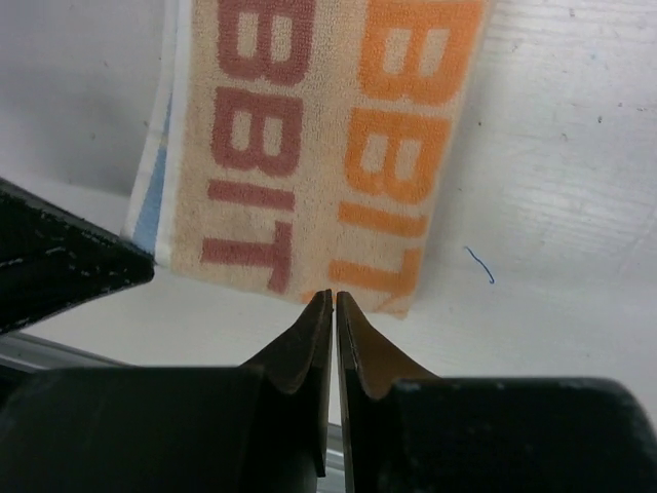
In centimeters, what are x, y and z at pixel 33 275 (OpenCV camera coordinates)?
(-11.3, 0.8, 14.9)

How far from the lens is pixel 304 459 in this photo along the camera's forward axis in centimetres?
6.1

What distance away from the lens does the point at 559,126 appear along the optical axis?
0.17m

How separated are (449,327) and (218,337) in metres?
0.14

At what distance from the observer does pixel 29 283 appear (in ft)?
0.49

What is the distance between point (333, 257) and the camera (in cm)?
19.0

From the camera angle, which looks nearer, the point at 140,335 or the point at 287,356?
the point at 287,356

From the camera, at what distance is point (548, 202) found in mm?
178

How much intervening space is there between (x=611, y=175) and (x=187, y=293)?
0.23 m

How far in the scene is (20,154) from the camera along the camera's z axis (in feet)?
0.78

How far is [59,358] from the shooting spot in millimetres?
307

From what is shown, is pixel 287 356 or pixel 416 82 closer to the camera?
pixel 287 356

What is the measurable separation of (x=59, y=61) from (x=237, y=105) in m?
0.11

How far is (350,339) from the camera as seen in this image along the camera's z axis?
97 mm

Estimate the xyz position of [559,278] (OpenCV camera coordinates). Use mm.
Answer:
(106, 12, 191)

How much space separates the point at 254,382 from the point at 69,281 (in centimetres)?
15.8

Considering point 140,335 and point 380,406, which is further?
point 140,335

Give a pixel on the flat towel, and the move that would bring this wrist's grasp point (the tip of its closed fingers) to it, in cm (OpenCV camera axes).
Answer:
(308, 135), offset (-1.1, -6.8, 2.4)
